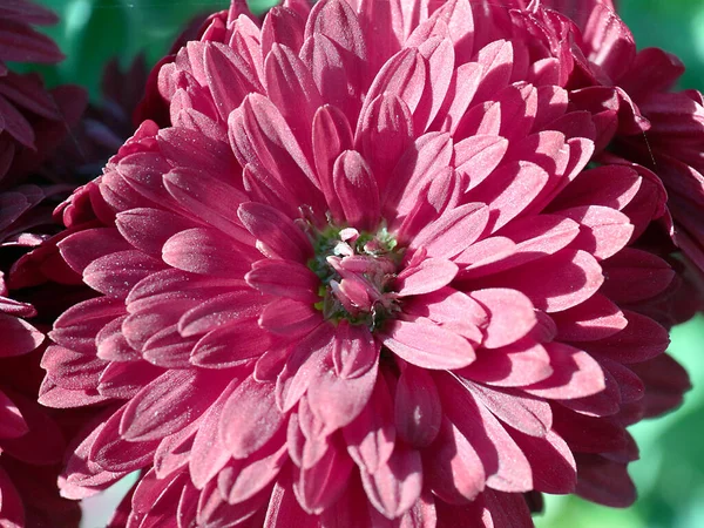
* **camera-to-point column 126, row 205 distance:** 5.6 in.
* **distance camera to point column 259, row 166:** 5.7 in.
* **point column 31, row 47 compared to the pink petal at column 556, row 279, nearer:** The pink petal at column 556, row 279.
* **measured distance point column 318, row 217 to the pink petal at column 556, row 279:** 1.4 in.
* **3D distance between point column 259, row 166 and point column 31, row 47:** 1.6 in.
